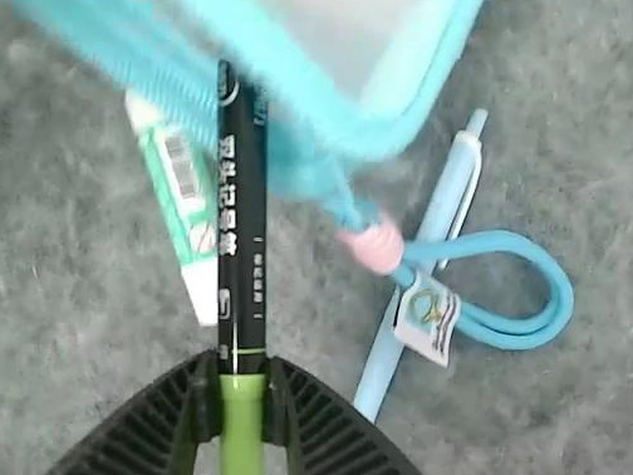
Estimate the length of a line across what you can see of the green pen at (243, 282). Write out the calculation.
Real span ≈ 1.0 cm
Edges: (219, 282), (264, 282)
Apparent span = 264 − 219 = 45 px
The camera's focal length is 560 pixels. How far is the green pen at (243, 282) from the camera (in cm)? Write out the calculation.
Distance = focal length × real span / apparent span = 560 × 1.0 / 45 = 12.4 cm
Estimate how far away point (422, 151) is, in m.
0.214
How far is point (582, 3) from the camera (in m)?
0.213
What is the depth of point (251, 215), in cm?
13.0
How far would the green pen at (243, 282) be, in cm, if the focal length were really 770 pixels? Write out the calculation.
Distance = focal length × real span / apparent span = 770 × 1.0 / 45 = 17.1 cm
